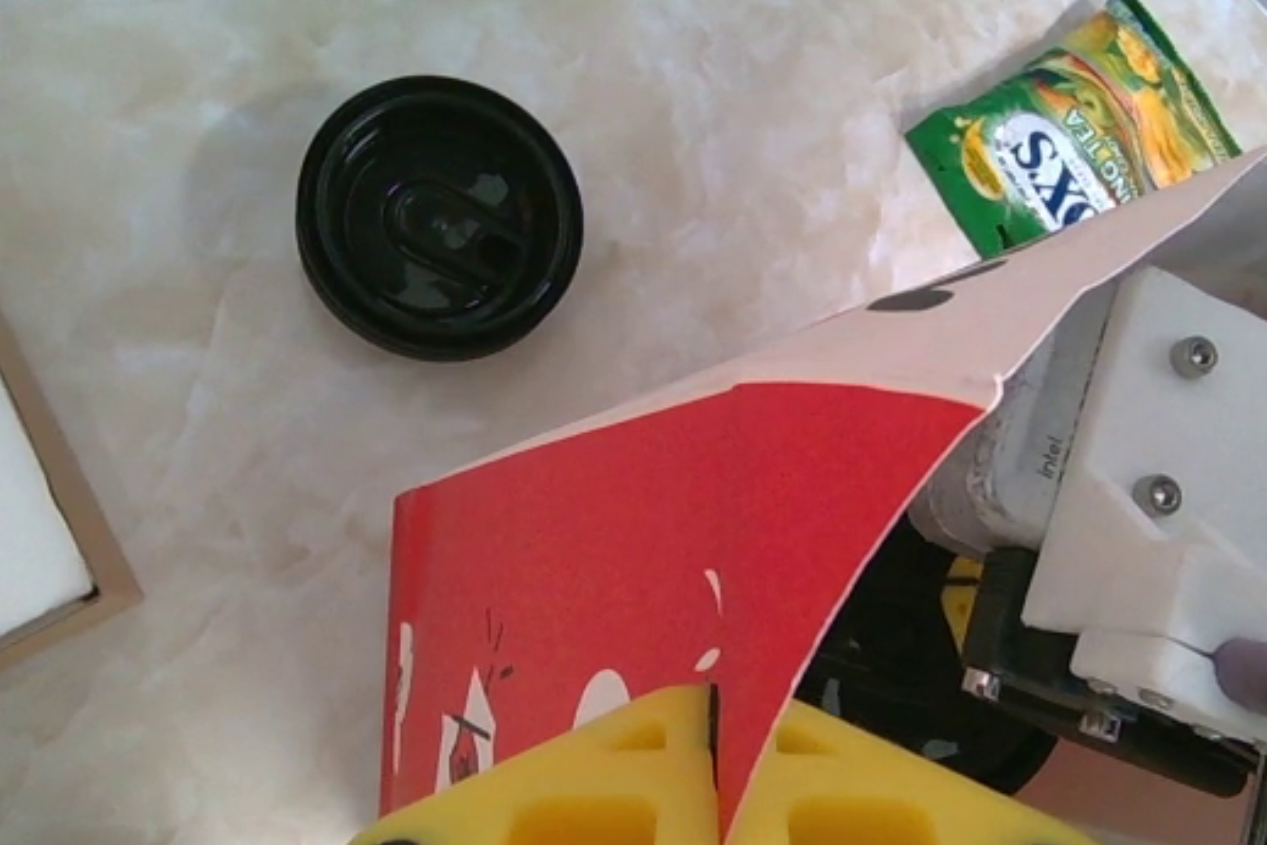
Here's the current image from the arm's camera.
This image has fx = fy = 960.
To retreat from the black lid, should a gripper at the image's centre head left or right in the picture?
=> Right
If the green snack packet at (1104, 120) drifted to the left in the image and the black lid didn't move, would the two get closer horizontally?
=> Yes
